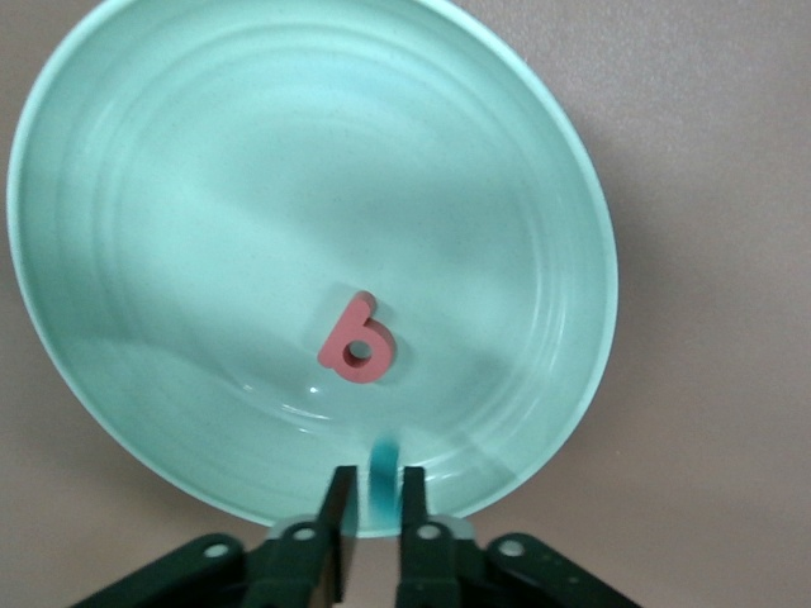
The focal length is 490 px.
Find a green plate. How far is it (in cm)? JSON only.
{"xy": [153, 191], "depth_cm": 17.1}
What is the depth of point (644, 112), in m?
0.148
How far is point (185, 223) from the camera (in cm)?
17.6
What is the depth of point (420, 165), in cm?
15.8
